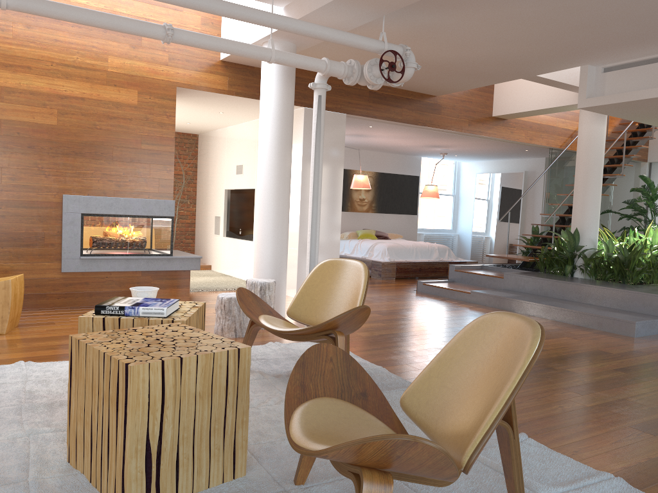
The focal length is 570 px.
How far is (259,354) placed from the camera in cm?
411

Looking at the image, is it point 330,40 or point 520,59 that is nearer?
point 330,40

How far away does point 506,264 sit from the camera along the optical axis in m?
8.89

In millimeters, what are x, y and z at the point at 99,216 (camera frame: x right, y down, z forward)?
(-2244, -298, 5565)

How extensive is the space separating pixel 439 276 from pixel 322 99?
5813 mm

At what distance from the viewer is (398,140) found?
32.3ft

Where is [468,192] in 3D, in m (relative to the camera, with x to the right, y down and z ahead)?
(3.22, -1.25, 13.14)

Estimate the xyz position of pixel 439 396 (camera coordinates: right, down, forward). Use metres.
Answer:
(0.39, 0.53, 2.01)

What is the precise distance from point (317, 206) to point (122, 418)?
3.34 m

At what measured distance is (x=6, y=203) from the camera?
5.14 metres

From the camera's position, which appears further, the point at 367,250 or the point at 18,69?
the point at 367,250

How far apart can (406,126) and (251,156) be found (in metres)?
2.29

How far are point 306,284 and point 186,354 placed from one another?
1896mm

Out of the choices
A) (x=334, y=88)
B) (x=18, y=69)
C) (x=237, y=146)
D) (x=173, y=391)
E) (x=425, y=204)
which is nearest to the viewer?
(x=173, y=391)

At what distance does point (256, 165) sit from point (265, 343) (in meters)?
3.83

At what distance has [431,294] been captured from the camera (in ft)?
25.4

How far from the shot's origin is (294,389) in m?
2.03

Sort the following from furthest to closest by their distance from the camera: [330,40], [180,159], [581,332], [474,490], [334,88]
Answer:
1. [180,159]
2. [334,88]
3. [581,332]
4. [330,40]
5. [474,490]

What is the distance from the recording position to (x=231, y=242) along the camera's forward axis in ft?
27.9

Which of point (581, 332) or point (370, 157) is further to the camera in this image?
point (370, 157)

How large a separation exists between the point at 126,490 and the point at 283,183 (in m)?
3.80

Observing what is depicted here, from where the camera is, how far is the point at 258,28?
5.32m

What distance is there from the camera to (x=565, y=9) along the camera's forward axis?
4.43 m
